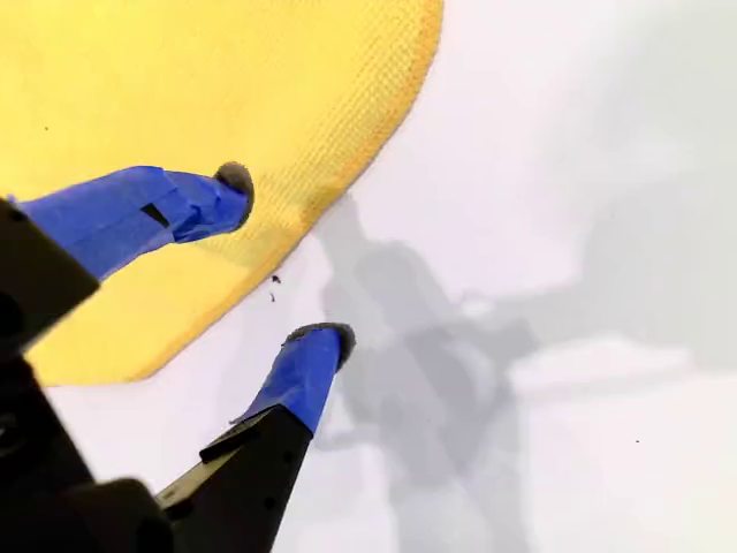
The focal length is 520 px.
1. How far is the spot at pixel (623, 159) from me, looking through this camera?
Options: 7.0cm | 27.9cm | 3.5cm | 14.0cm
14.0cm
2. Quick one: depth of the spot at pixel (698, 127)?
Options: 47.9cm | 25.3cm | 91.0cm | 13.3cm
13.3cm
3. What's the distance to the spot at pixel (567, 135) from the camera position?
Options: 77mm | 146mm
146mm
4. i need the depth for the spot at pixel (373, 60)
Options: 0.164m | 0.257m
0.164m
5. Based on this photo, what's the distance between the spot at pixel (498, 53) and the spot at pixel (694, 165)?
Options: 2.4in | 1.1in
2.4in
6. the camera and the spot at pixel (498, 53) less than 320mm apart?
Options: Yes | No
Yes
